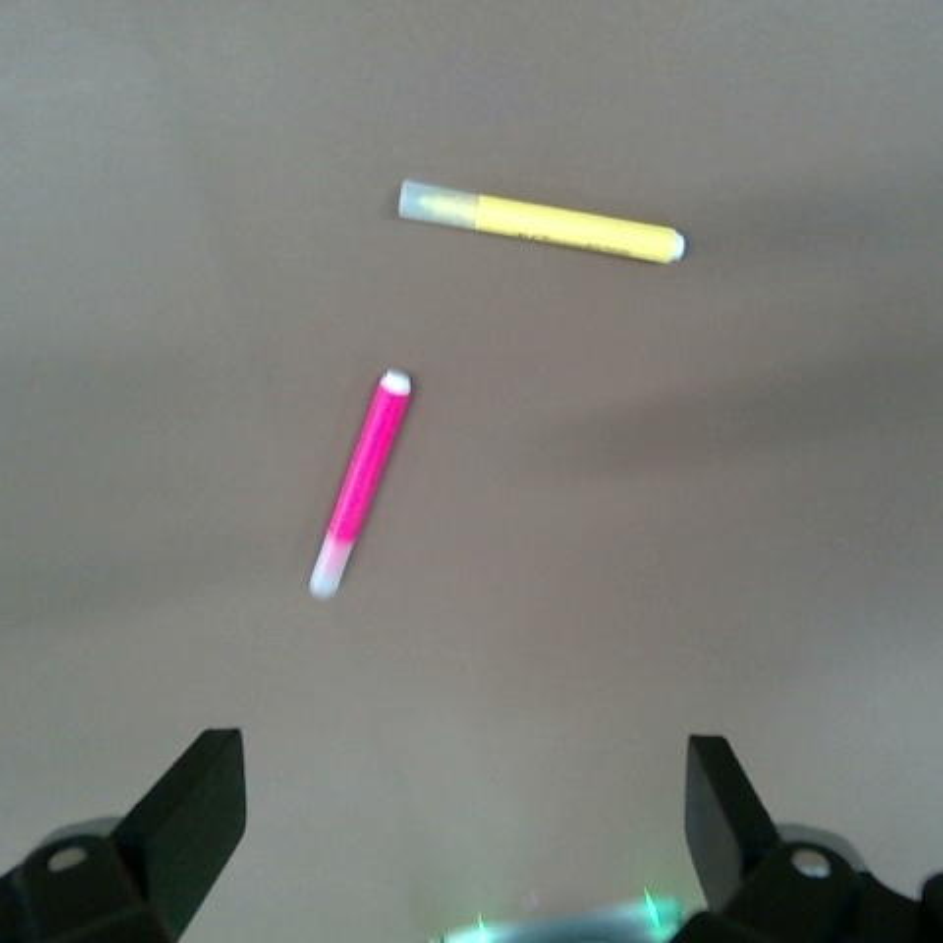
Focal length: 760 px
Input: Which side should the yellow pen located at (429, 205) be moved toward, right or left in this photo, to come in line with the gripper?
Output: right
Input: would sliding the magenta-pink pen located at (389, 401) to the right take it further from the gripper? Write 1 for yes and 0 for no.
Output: 0
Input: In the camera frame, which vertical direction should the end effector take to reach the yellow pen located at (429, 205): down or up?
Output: up
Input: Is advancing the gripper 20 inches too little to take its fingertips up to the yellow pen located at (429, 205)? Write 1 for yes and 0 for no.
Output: 0
